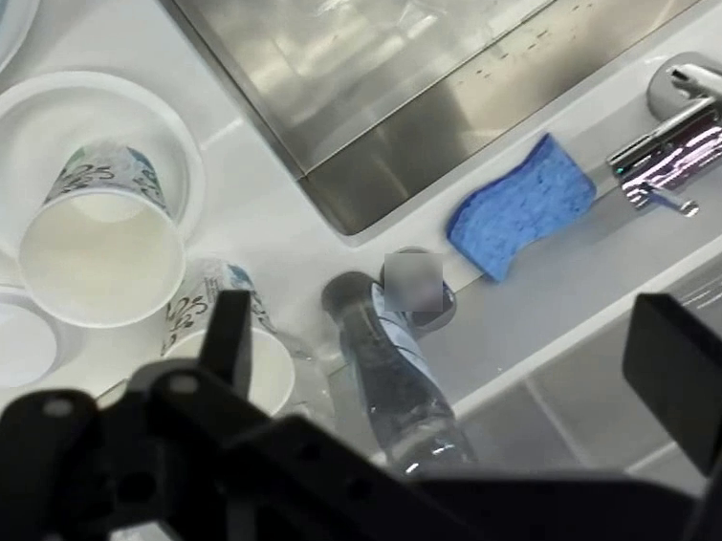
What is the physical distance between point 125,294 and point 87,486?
0.317m

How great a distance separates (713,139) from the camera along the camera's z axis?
0.487 metres

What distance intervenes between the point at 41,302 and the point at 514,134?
0.364 m

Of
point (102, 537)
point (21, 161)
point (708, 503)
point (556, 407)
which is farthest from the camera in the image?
point (556, 407)

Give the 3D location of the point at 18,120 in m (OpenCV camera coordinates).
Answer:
(-0.218, -0.095, 0.429)

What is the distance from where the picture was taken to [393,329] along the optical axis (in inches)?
19.56

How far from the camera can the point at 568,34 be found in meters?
0.658

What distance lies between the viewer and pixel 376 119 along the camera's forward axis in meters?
0.684

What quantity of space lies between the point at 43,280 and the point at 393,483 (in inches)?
13.54

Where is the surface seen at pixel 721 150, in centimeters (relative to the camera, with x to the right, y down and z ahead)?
(24.1, -8.1, 49.0)

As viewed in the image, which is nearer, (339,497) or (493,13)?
(339,497)

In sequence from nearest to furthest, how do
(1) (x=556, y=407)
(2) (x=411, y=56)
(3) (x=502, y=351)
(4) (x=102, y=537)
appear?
(4) (x=102, y=537)
(1) (x=556, y=407)
(3) (x=502, y=351)
(2) (x=411, y=56)

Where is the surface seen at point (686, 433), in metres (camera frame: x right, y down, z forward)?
(0.062, 0.031, 0.142)

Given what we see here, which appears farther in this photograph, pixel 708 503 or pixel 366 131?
pixel 366 131

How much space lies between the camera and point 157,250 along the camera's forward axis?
409 millimetres

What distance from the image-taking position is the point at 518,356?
526mm

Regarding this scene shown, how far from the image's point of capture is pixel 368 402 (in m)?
0.454

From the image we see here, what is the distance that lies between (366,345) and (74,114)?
0.808 feet

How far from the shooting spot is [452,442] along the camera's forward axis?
1.377 ft

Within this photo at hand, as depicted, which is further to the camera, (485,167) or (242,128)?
(485,167)

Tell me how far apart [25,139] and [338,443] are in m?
0.419

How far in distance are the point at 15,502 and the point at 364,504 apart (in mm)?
44

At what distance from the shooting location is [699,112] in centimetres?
49.1
